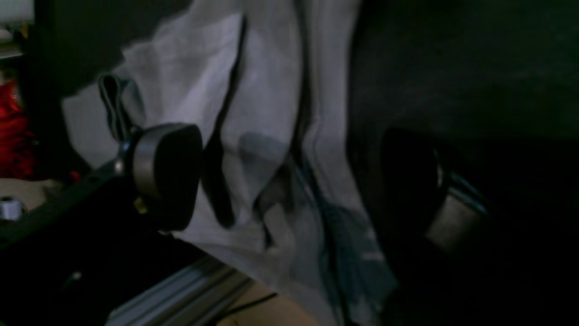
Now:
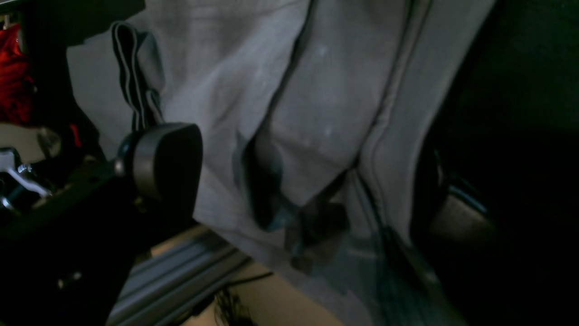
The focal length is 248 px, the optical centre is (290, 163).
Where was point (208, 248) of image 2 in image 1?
[203, 274]
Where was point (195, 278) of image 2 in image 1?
[190, 304]
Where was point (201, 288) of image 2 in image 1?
[198, 313]
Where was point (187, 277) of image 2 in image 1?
[183, 302]
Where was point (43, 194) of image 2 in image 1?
hidden
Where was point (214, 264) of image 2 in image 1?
[208, 289]
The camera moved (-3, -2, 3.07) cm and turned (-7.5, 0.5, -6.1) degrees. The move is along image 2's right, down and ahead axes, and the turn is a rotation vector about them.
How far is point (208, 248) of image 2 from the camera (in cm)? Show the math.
Match in image 1: (203, 274)
Lens distortion: small
Without the rotation = (203, 274) rotated by (7.5, -0.5, 6.1) degrees = (195, 228)
Shift in y = 228 − 248 = -20 px
Pixels from centre = 228 − 163 = 65 px
Depth = (focal length × move down − pixels from centre × move ahead) ÷ shift = (248 × (-2) − 65 × 3.07) ÷ (-20) = (-496 − 199.55) ÷ (-20) = -695.55 ÷ (-20) = 34.8 cm
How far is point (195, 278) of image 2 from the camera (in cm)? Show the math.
Match in image 1: (190, 304)
Lens distortion: small
Without the rotation = (190, 304) rotated by (7.5, -0.5, 6.1) degrees = (182, 254)
Shift in y = 254 − 278 = -24 px
Pixels from centre = 254 − 163 = 91 px
Depth = (focal length × move down − pixels from centre × move ahead) ÷ shift = (248 × (-2) − 91 × 3.07) ÷ (-24) = (-496 − 279.37) ÷ (-24) = -775.37 ÷ (-24) = 32.3 cm
